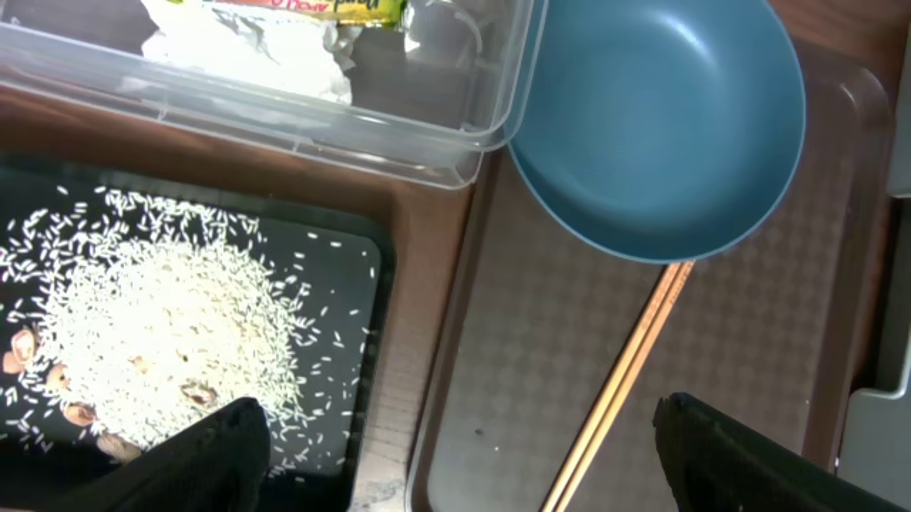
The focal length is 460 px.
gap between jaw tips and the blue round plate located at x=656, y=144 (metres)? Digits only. 0.303
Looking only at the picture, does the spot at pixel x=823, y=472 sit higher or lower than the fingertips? lower
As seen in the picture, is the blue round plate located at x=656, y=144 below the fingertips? no
